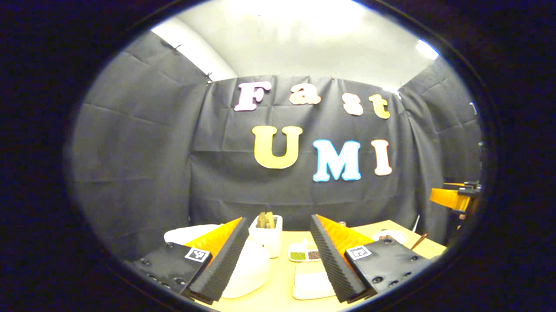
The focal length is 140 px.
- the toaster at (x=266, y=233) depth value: 49.2 cm
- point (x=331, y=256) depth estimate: 7.1 cm
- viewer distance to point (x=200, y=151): 103.5 cm
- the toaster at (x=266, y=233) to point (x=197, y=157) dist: 89.5 cm
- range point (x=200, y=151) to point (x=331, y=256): 119.0 cm
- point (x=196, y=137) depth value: 106.6 cm
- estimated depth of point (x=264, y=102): 109.0 cm
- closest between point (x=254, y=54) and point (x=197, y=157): Point (x=197, y=157)
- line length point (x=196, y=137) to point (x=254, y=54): 242.5 cm
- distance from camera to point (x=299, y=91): 107.9 cm
